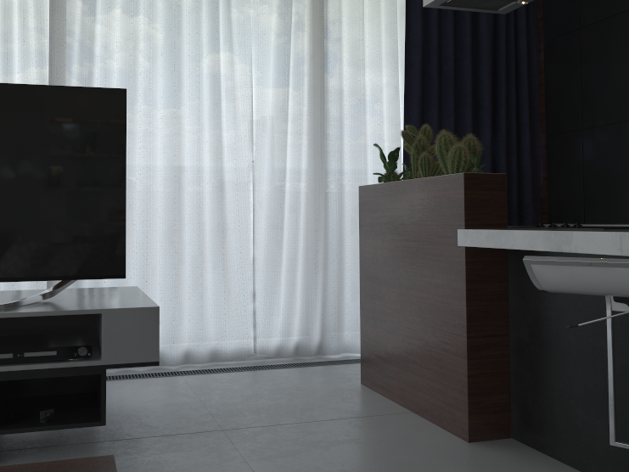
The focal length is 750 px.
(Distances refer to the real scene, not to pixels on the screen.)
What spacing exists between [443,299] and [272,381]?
48.5 inches

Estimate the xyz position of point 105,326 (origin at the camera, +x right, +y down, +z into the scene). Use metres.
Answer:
(-0.70, 0.30, 2.55)

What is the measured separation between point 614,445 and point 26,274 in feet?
6.44

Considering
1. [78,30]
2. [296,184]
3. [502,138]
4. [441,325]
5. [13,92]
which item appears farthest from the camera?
[502,138]

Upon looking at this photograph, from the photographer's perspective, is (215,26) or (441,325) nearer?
(441,325)

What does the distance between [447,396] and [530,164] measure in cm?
233

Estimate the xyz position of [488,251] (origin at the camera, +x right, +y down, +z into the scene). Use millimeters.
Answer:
(634, 56, 2745)

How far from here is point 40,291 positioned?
3.20 meters

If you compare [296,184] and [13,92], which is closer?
[13,92]

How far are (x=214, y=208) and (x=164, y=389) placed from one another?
3.49 feet

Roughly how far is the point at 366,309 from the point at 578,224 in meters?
1.06

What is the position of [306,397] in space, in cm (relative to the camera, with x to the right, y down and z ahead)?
(-3, 72, 343)

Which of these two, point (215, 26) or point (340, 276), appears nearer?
point (215, 26)

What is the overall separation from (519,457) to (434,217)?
3.01 ft

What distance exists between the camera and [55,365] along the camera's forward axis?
2.50 metres

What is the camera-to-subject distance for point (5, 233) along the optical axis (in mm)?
2633

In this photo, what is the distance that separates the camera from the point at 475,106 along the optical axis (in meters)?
4.70

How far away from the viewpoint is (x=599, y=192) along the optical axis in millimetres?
4277

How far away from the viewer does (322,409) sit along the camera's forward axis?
3217 millimetres

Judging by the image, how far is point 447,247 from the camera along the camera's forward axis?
2.84 metres

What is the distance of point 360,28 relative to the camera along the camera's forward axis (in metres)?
4.41

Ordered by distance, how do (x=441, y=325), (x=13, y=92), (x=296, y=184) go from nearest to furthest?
1. (x=13, y=92)
2. (x=441, y=325)
3. (x=296, y=184)

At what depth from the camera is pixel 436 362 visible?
2948mm
